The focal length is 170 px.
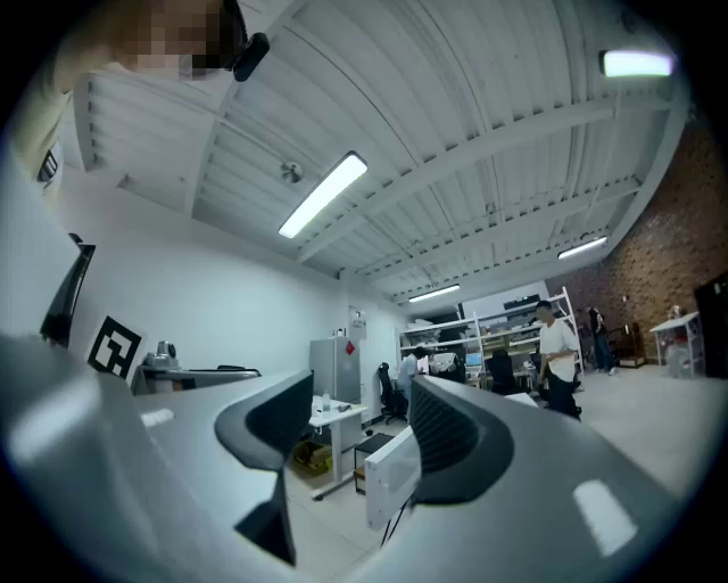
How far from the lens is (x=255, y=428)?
0.047m

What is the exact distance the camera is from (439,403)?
0.064 metres

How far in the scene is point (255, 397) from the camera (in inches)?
2.10

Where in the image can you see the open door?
[391, 483]

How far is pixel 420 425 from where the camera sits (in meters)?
0.074

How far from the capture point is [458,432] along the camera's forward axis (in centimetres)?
5.0

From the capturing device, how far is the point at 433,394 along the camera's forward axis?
6.9cm

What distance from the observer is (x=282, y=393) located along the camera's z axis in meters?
0.065

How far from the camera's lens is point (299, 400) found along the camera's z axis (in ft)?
0.249
